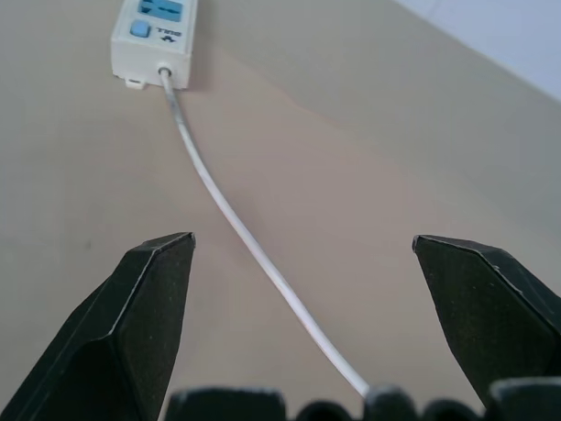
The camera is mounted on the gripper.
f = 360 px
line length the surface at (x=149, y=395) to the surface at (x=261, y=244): 162 mm.
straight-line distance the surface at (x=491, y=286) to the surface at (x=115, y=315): 70 mm.
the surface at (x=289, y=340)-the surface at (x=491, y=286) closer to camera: The surface at (x=491, y=286).
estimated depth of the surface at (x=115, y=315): 61 mm.
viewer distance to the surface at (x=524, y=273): 70 mm.
